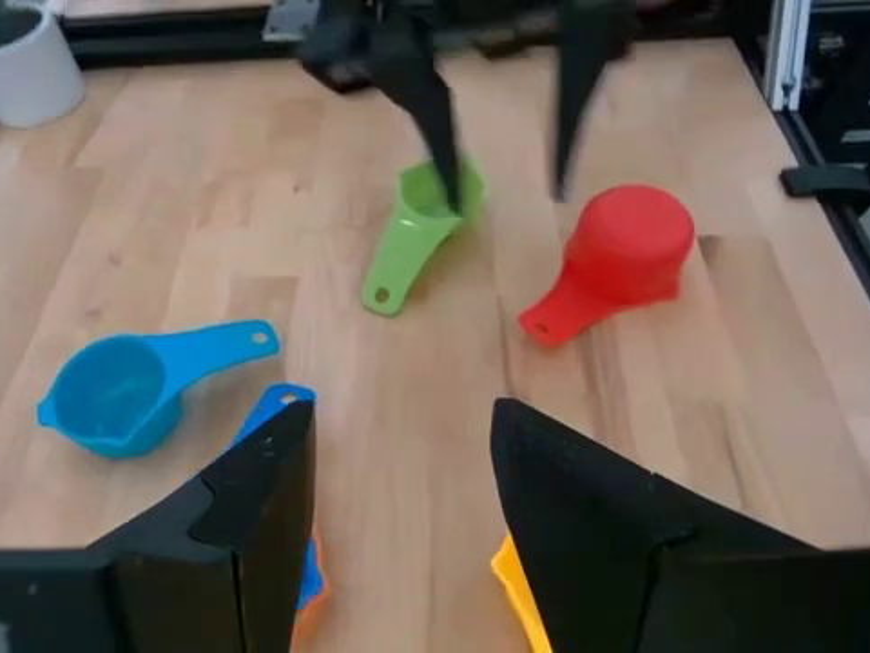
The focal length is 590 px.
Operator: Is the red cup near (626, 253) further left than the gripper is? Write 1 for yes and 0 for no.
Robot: 0
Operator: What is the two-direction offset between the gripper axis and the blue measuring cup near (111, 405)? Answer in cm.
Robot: Left by 16.3 cm; down by 11.6 cm
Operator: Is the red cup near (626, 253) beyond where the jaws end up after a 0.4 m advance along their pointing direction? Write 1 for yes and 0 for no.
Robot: 0
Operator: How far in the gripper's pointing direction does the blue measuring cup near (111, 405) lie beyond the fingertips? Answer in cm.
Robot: ~23.8 cm
